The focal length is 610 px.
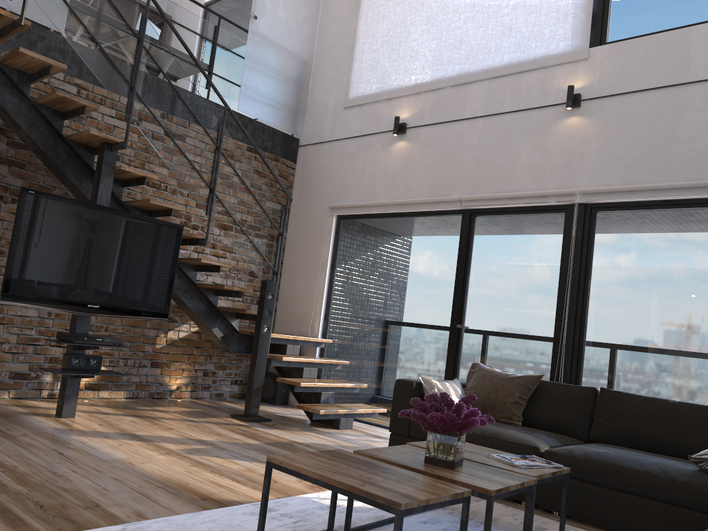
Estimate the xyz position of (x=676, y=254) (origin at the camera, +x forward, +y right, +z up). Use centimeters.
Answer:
(429, 226, 14)

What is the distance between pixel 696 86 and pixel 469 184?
185cm

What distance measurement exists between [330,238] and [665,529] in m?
4.24

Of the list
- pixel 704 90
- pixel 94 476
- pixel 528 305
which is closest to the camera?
pixel 94 476

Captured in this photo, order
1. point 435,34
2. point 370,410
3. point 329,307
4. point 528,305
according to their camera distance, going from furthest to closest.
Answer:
1. point 329,307
2. point 435,34
3. point 370,410
4. point 528,305

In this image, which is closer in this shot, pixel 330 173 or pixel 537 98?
pixel 537 98

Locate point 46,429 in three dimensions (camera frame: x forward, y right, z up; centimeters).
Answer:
(389, -195, -98)

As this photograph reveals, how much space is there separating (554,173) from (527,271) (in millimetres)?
807

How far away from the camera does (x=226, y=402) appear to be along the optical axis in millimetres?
6132

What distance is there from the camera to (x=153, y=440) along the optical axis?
156 inches

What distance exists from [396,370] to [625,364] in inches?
80.4

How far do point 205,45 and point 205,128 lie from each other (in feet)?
5.63

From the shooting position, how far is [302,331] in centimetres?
651

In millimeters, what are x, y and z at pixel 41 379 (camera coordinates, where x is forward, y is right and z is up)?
(4971, -2537, -846)

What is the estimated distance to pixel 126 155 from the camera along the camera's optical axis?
17.9 ft

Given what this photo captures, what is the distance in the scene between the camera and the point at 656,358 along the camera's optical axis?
428 cm

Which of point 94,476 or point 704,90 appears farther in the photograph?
point 704,90

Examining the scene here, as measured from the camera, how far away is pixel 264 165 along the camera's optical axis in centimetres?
663

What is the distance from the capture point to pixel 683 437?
354cm

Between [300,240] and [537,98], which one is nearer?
[537,98]

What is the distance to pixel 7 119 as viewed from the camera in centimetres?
431

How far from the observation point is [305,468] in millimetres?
2175

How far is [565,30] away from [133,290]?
3.99m
